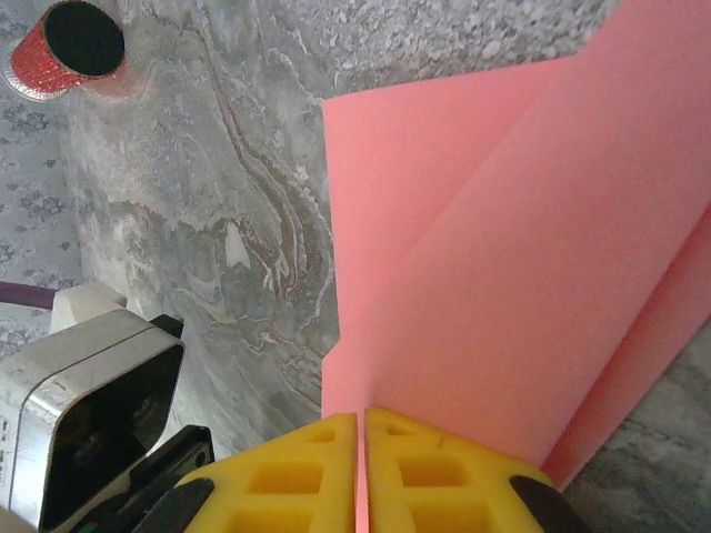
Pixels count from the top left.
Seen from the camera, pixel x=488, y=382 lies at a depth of 2.6 in.
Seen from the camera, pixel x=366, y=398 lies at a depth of 3.6 in.
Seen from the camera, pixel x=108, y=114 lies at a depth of 12.1 in.
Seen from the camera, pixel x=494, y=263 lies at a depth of 2.5 in.
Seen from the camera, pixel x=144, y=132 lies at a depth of 9.4 in.
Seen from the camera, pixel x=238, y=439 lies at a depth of 7.8 in.
